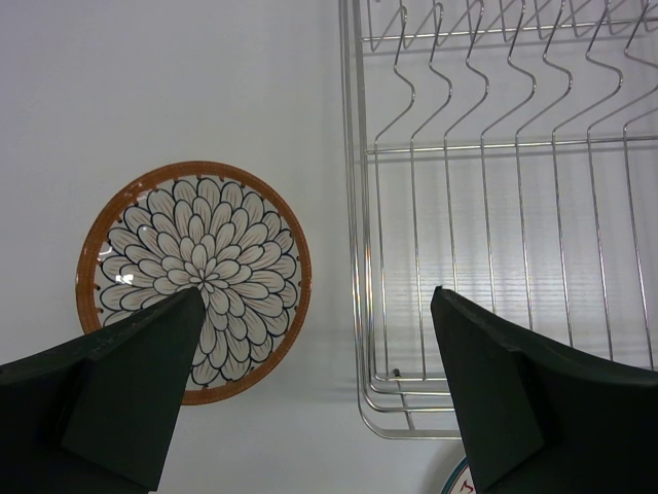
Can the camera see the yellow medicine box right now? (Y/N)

N.

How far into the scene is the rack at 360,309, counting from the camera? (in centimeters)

Approximately 35.7 cm.

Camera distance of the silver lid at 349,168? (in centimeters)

Silver lid not visible.

